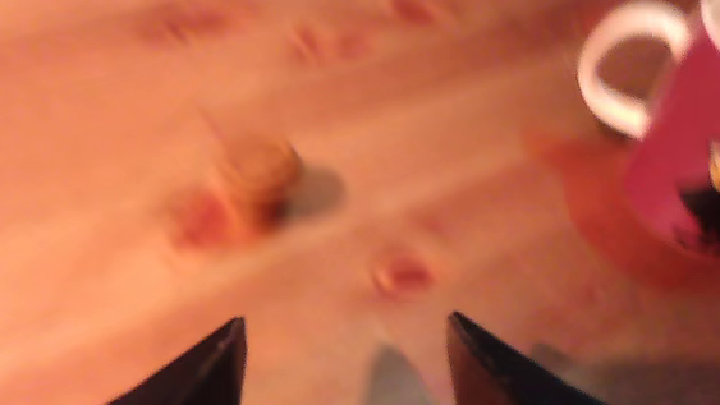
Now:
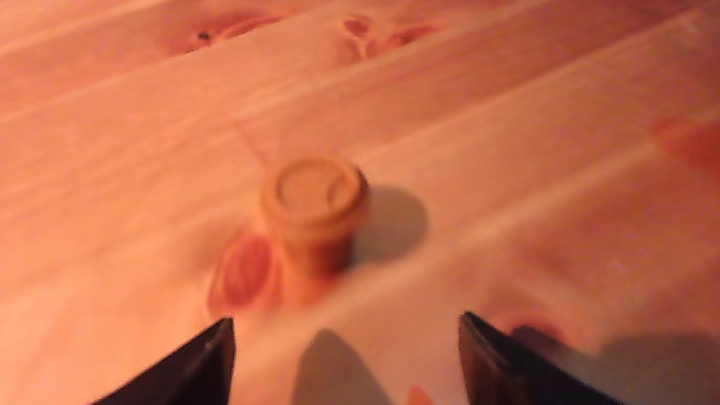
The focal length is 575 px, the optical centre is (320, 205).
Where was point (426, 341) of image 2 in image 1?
[333, 275]
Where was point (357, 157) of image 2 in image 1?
[295, 140]
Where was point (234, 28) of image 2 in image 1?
[203, 29]
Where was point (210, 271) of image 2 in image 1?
[174, 219]
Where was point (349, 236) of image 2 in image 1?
[285, 198]
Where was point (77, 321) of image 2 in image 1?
[67, 249]
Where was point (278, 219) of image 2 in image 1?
[229, 177]
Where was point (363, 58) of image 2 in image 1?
[308, 61]
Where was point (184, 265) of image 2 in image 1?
[153, 212]
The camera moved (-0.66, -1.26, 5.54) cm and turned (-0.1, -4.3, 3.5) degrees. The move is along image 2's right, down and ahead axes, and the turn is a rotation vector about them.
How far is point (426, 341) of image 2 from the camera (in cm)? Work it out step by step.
Match in image 1: (333, 275)
Lens distortion: small
Without the rotation = (333, 275) rotated by (0.1, 4.3, -3.5) degrees = (381, 272)
Parallax in y = 272 - 341 = -69 px
Pixels from centre = 272 - 205 = 67 px
Depth = (focal length * move down - pixels from centre * move ahead) / parallax = (575 * (-1.26) - 67 * 5.54) / (-69) = (-724.5 - 371.18) / (-69) = -1095.68 / (-69) = 15.9 cm
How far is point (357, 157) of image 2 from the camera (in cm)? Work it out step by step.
Match in image 1: (295, 140)
Lens distortion: small
Without the rotation = (295, 140) rotated by (0.1, 4.3, -3.5) degrees = (334, 139)
Parallax in x = 334 - 357 = -23 px
Pixels from centre = 334 - 320 = 14 px
Depth = (focal length * move right - pixels from centre * move ahead) / parallax = (575 * (-0.66) - 14 * 5.54) / (-23) = (-379.5 - 77.56) / (-23) = -457.06 / (-23) = 19.9 cm
